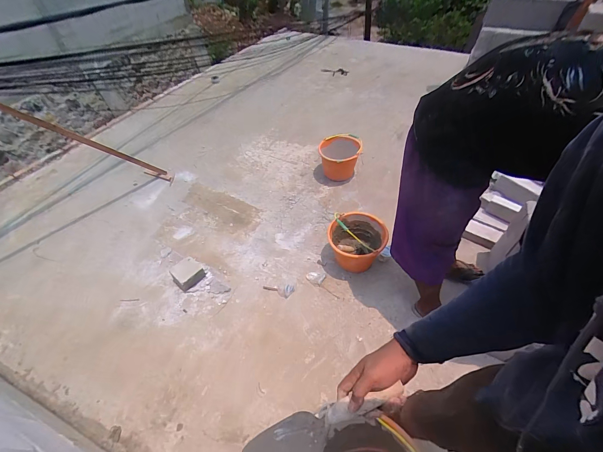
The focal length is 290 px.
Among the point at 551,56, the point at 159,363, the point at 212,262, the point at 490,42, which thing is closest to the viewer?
the point at 551,56

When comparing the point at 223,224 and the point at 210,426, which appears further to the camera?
the point at 223,224

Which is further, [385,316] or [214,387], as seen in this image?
[385,316]

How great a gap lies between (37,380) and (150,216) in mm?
961

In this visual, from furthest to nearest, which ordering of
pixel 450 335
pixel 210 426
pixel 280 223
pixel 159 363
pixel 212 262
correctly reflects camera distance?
pixel 280 223, pixel 212 262, pixel 159 363, pixel 210 426, pixel 450 335

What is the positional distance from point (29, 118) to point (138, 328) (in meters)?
1.137

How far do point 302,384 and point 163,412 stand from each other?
0.562m

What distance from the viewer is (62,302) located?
1.491m

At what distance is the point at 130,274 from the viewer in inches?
62.22

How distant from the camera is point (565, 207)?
262 mm

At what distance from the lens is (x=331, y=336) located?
1.340 metres

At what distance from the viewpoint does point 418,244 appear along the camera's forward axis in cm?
100.4

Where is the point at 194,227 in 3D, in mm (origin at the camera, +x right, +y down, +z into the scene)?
(-676, 10, 1823)

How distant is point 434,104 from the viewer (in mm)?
795

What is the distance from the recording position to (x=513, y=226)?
1413 millimetres

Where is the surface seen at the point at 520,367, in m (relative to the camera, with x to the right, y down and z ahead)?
(0.349, 0.226, 0.463)

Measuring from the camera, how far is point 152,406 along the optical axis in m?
1.166

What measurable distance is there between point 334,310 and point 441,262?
22.02 inches

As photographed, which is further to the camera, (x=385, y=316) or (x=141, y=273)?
(x=141, y=273)

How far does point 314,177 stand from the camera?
2.117 meters

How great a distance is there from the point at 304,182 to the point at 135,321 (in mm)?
1327

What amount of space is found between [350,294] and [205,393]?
78.3cm

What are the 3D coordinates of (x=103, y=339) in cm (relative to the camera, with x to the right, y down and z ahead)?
(-92.8, 53.2, 136.1)
